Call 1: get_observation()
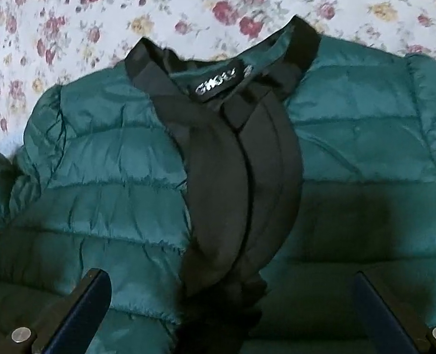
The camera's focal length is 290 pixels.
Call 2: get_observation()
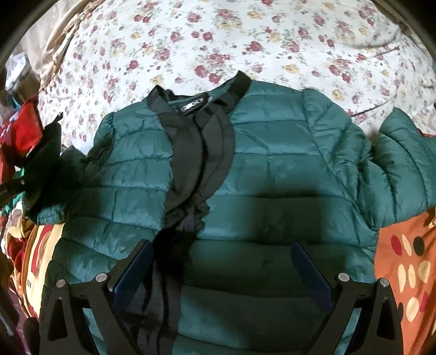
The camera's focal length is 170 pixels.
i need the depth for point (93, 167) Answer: 0.245 m
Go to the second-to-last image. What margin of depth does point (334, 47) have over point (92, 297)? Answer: 0.127 m
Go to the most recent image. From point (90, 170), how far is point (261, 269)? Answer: 0.313 m
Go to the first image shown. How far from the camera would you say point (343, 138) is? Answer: 0.195 m
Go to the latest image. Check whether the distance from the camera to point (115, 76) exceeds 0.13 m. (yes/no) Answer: yes
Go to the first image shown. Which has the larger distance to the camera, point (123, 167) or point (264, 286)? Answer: point (123, 167)
